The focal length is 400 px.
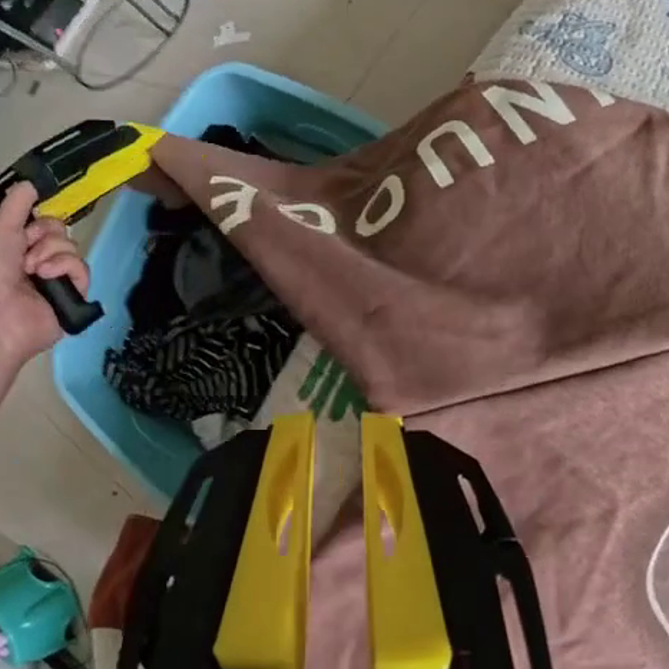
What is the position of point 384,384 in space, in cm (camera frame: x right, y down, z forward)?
(2.3, 2.2, 18.2)

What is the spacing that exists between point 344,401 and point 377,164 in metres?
0.148

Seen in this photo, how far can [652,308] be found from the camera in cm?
15.0

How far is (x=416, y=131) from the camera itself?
0.226 m

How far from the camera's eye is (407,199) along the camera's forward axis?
21.1 centimetres

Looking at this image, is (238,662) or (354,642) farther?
(354,642)

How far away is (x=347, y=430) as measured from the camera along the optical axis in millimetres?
195

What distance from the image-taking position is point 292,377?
232 millimetres

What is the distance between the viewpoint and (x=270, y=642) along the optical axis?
5.2cm

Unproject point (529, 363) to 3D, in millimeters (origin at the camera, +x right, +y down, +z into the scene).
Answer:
(84, 10, 163)

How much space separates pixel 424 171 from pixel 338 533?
19.1 cm

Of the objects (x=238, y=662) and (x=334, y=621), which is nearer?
(x=238, y=662)

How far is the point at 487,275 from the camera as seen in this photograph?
18.4 centimetres

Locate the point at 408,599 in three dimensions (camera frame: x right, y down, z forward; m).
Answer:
(0.013, 0.046, 0.059)

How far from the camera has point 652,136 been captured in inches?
6.58

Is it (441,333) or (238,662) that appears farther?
(441,333)

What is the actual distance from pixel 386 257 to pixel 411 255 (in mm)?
15

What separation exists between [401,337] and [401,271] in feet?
0.125

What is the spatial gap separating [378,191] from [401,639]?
21.9 centimetres

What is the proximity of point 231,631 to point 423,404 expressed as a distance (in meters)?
0.134

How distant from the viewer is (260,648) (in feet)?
0.168
